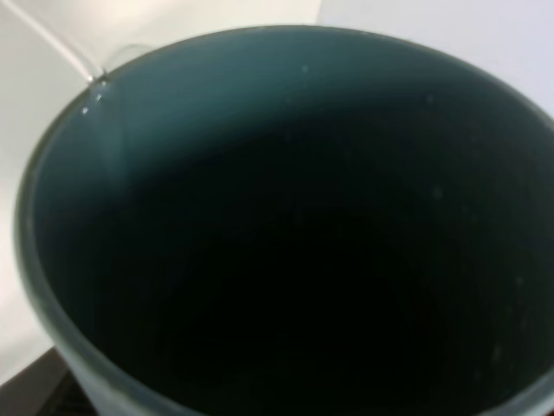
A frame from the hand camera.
Q1. If you measured from the camera, would the thin stream @ column 54, row 41 or point column 518, row 43 be closer?
A1. The thin stream @ column 54, row 41.

Q2. Point column 41, row 367 from point column 437, row 16, distance?
A2. Approximately 524 mm.

Q3. Does the camera see point column 242, row 16 from a shorter distance than point column 437, row 16? Return a boolean.
A3. True

